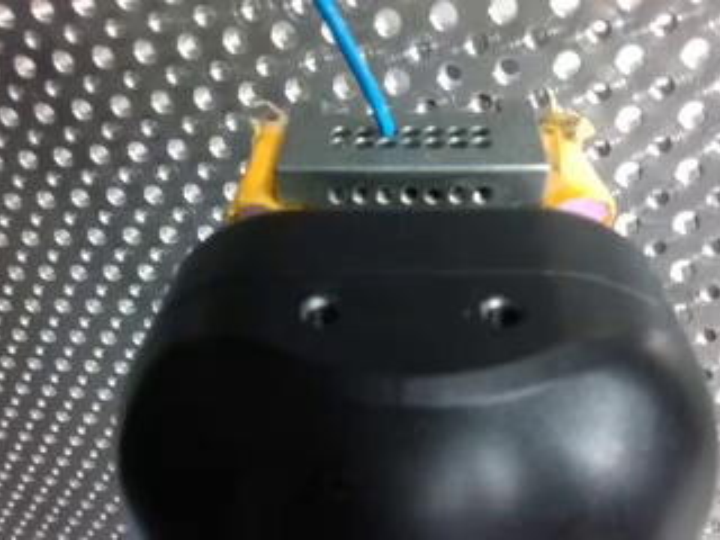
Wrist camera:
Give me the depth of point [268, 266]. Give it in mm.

82 millimetres

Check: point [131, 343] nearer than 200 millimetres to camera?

no

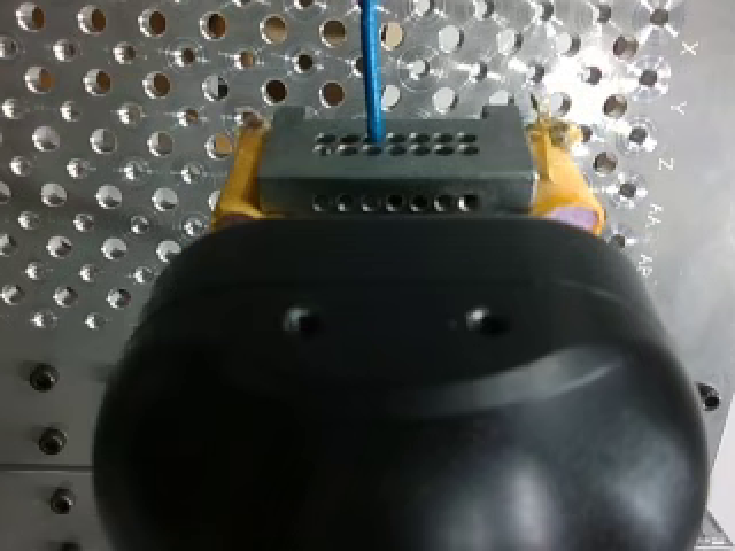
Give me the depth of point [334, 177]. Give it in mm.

115 millimetres

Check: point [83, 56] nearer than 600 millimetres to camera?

yes

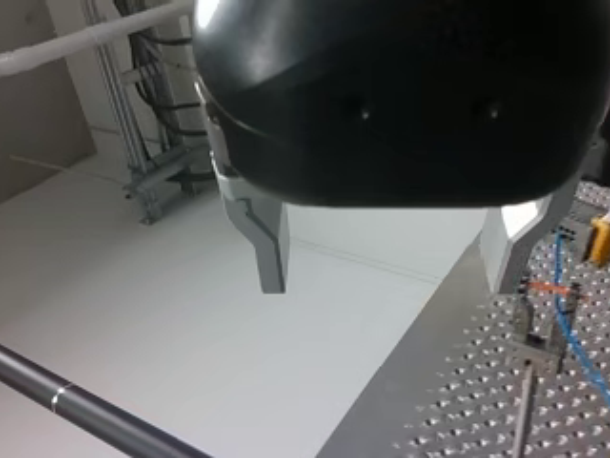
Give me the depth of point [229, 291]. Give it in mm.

1803 millimetres

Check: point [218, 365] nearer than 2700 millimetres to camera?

yes

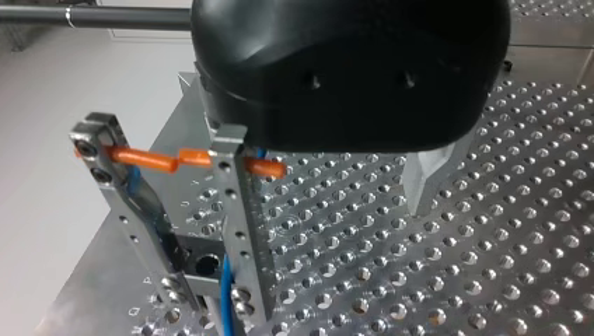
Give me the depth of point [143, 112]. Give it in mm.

1582 millimetres

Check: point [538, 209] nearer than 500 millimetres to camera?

yes

